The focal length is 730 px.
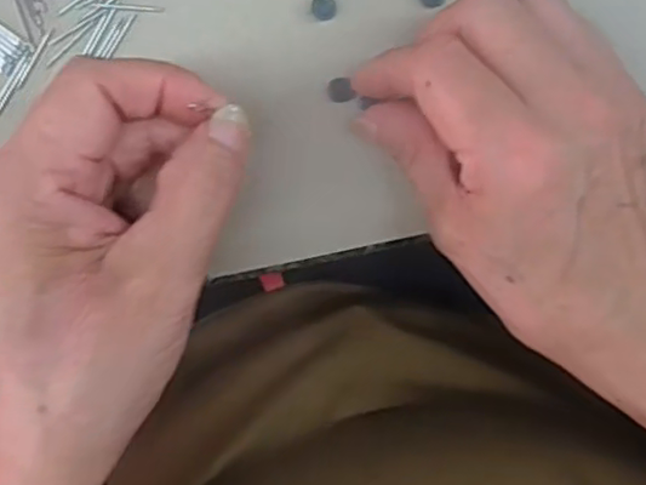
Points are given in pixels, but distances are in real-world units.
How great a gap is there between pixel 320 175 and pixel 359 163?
0.050 ft

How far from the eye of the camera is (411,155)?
0.804 feet

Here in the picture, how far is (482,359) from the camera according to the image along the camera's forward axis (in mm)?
310

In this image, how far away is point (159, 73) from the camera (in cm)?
20.8

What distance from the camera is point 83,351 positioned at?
0.202 m

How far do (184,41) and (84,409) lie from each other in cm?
12.9

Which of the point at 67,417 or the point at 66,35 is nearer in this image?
the point at 67,417

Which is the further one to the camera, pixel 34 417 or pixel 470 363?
pixel 470 363

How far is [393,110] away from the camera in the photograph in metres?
0.245

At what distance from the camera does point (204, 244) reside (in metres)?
0.210

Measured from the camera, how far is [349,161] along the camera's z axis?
27.2 cm

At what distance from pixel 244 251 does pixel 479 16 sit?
122 mm

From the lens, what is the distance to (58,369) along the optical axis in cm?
20.2

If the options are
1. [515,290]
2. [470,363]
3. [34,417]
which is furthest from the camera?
[470,363]

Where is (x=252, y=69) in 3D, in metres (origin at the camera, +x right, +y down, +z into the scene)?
(-0.026, -0.064, 0.263)

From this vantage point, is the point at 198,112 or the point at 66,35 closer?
the point at 198,112

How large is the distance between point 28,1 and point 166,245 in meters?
0.119

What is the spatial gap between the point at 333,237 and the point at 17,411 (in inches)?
4.72

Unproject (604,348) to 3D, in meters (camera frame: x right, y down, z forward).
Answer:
(0.087, 0.032, 0.229)

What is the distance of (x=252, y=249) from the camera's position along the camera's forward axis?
27.7 centimetres

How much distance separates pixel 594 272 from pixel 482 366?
3.99 inches

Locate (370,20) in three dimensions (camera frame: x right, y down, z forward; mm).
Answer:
(17, -81, 258)

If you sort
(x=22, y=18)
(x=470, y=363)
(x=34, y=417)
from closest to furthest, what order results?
(x=34, y=417), (x=22, y=18), (x=470, y=363)
